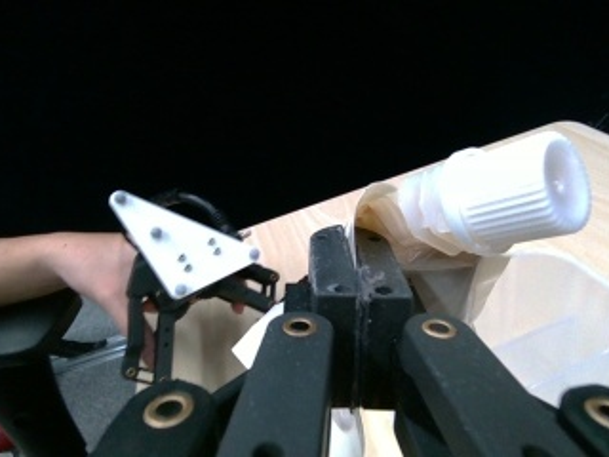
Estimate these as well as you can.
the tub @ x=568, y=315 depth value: 26.4 centimetres.
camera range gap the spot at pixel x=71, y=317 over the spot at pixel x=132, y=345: 11.5 centimetres.
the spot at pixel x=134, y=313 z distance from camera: 27.8 centimetres.
